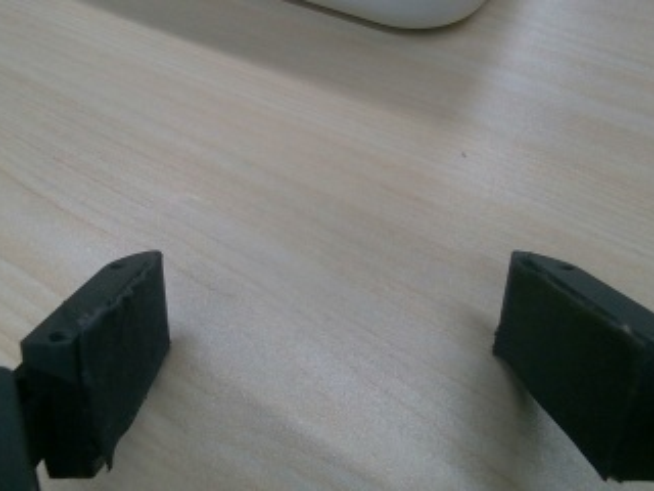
Depth ordering question: the spot at pixel (193, 101) in front of the spot at pixel (99, 338) relative to the camera?
Answer: No
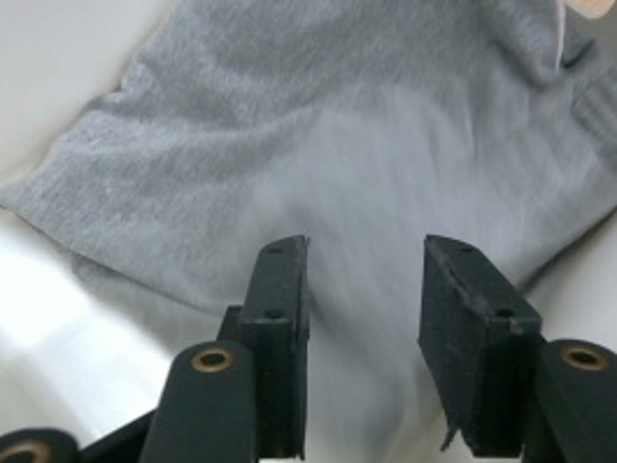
Depth ordering question: the spot at pixel (96, 359) in front of the spot at pixel (282, 410) relative to the camera?
Answer: No
